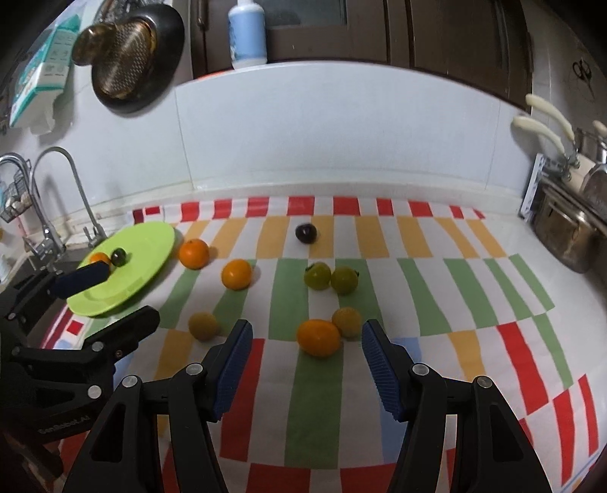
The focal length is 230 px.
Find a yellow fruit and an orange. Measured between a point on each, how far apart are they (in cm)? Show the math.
Yellow fruit: pixel (346, 319), depth ~ 19.0 cm
Orange: pixel (319, 338), depth ~ 17.4 cm
Offset across the image ~ 2.6 cm
Depth offset = 19.0 - 17.4 = 1.6 cm
Total distance = sqrt(offset across the image**2 + depth offset**2) = sqrt(2.6**2 + 1.6**2) = 3.1 cm
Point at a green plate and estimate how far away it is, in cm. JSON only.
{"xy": [146, 244], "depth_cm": 32.2}
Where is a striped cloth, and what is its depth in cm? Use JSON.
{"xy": [308, 425], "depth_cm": 13.9}
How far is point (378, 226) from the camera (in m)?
0.34
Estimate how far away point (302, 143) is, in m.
0.35
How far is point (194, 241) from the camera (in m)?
0.27
